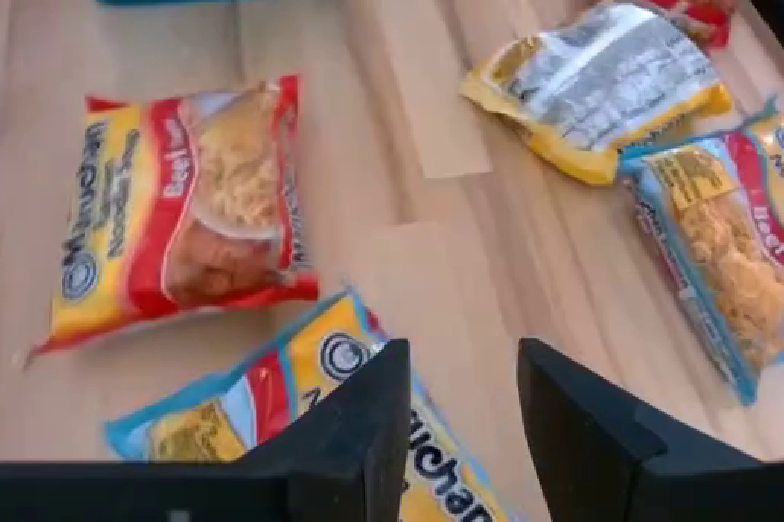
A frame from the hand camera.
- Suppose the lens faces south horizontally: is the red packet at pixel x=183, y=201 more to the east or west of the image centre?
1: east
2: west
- 1
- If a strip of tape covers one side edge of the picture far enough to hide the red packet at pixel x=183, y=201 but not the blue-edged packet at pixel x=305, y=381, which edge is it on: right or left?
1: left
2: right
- 1
